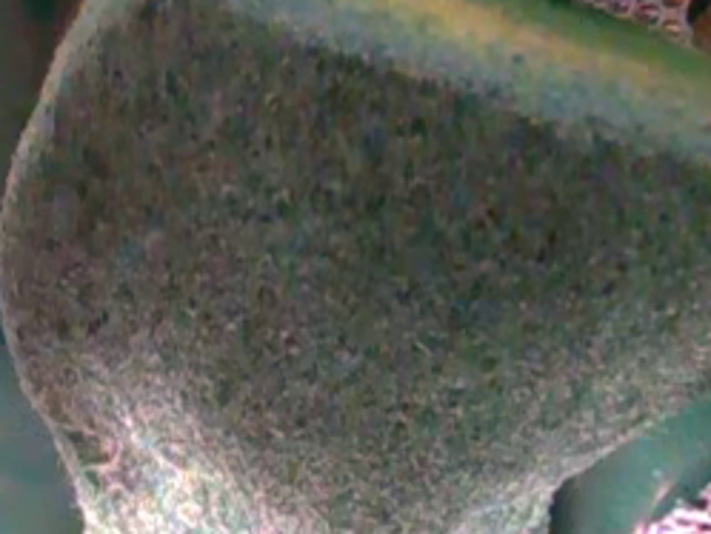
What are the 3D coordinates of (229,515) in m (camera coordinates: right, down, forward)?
(-0.012, 0.024, 0.086)

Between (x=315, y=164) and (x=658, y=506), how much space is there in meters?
0.072

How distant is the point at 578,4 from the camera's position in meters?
0.089

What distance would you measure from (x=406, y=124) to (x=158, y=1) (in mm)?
19

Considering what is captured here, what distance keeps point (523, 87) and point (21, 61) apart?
0.175ft

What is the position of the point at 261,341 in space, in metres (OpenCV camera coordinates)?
(-0.008, 0.006, 0.076)

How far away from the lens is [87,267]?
74 millimetres

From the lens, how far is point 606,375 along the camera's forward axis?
79mm

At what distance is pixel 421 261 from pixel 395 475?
0.022 meters

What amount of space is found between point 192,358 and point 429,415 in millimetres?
20

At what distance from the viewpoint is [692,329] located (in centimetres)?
7.6

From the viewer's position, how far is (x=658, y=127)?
0.070 m

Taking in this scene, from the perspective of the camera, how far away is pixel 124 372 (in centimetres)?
7.9

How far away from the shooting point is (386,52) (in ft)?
0.214

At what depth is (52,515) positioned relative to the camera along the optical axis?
0.403 feet

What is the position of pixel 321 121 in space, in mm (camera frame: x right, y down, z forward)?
(-3, -10, 67)

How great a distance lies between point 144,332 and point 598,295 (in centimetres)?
3.6

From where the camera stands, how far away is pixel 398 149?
68 mm
